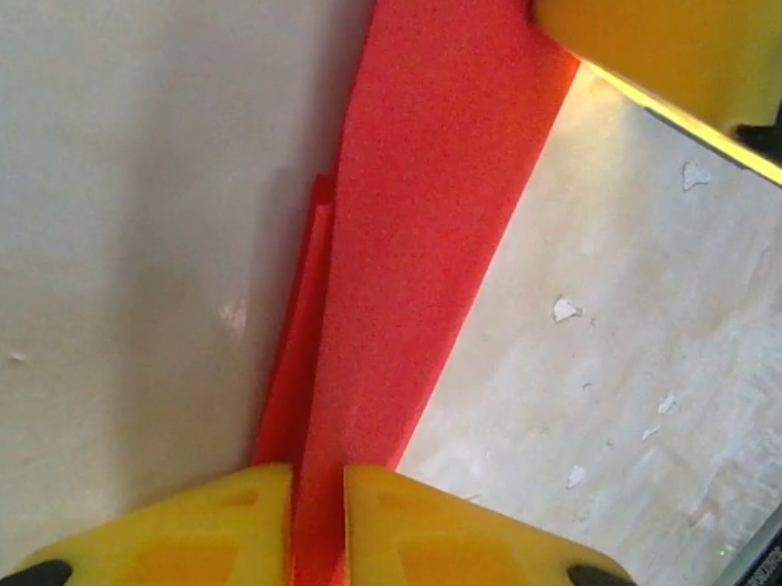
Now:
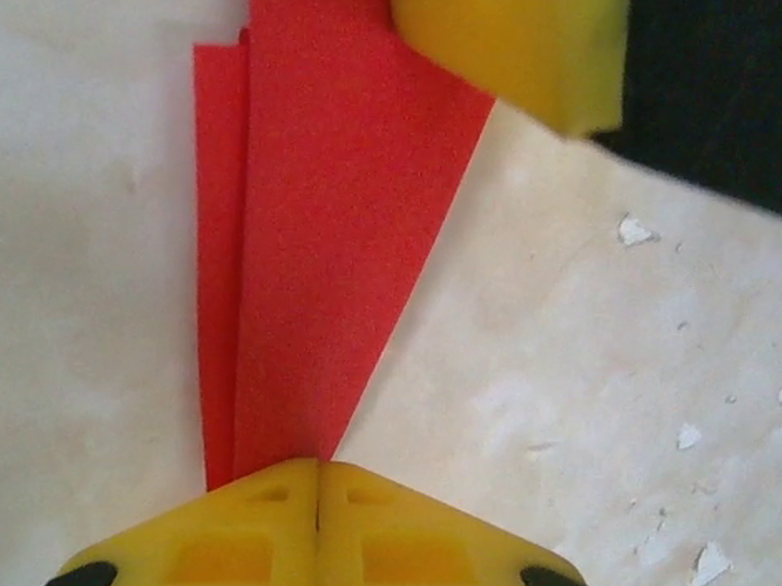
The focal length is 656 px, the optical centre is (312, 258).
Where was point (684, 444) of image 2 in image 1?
[572, 482]
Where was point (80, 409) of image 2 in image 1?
[82, 513]
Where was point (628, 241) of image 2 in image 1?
[558, 318]
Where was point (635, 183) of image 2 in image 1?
[571, 268]
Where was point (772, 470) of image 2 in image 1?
[628, 496]
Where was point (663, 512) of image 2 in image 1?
hidden
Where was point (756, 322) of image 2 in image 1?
[637, 378]
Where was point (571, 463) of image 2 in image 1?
hidden
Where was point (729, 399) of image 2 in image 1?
[609, 442]
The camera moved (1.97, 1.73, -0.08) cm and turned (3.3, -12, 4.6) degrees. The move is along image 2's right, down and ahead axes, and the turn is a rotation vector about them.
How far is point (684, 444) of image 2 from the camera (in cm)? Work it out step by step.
Match in image 1: (572, 482)
Lens distortion: small
With the camera's turn undone = (572, 482) rotated by (-3.3, 12, -4.6) degrees = (779, 525)
Parallax in x = 779 - 684 = 95 px
Pixels from centre = 779 - 312 = 467 px
Depth = (focal length × move right - pixels from centre × move ahead) / parallax = (656 × 1.97 - 467 × (-0.08)) / 95 = (1292.32 - (-37.36)) / 95 = 1329.68 / 95 = 14.0 cm
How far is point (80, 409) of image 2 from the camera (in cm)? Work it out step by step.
Match in image 1: (82, 513)
Lens distortion: small
With the camera's turn undone = (82, 513) rotated by (-3.3, 12, -4.6) degrees = (246, 557)
Parallax in x = 246 - 80 = 166 px
Pixels from centre = 246 - 312 = -66 px
Depth = (focal length × move right - pixels from centre × move ahead) / parallax = (656 × 1.97 - (-66) × (-0.08)) / 166 = (1292.32 - 5.28) / 166 = 1287.04 / 166 = 7.8 cm
